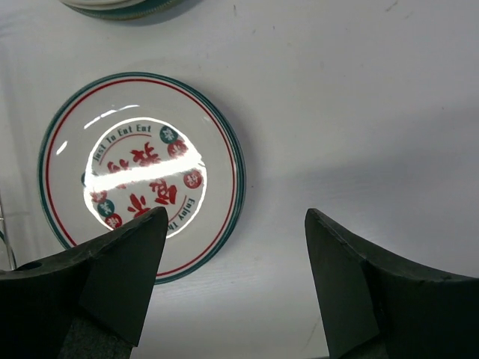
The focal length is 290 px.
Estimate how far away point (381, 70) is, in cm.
27.5
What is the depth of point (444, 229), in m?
0.280
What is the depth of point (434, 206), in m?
0.279
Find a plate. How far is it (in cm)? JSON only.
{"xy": [137, 142], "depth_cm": 29.9}
